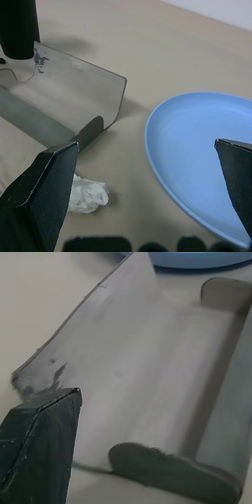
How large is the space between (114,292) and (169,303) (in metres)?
0.062

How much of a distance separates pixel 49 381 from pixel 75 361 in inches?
0.76

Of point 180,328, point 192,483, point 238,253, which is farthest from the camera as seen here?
point 238,253

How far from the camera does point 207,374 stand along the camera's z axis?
0.212 metres

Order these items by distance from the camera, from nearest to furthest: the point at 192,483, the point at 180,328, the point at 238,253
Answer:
the point at 192,483 → the point at 180,328 → the point at 238,253

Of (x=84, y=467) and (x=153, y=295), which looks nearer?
(x=84, y=467)

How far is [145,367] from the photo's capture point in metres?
0.215

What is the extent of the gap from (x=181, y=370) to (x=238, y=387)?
0.151 feet

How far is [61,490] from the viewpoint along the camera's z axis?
0.089 m

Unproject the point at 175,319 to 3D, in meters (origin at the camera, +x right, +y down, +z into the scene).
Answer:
(0.032, -0.038, 0.248)

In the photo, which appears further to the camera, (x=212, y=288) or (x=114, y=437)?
(x=212, y=288)

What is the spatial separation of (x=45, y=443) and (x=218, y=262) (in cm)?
25.3

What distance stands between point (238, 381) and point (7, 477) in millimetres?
133

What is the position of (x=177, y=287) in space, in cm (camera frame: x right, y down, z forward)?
(3.8, -6.8, 28.4)

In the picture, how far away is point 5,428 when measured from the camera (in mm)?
76

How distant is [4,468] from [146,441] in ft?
0.395

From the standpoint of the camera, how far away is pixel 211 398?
0.655 ft

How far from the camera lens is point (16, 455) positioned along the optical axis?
69 millimetres

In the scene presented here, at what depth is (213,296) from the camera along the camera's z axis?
0.819ft

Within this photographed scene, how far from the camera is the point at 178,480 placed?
0.155 metres

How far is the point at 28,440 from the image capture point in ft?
0.239

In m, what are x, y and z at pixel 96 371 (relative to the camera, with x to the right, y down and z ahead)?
(-0.014, -0.003, 0.203)

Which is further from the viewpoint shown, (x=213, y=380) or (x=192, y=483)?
(x=213, y=380)
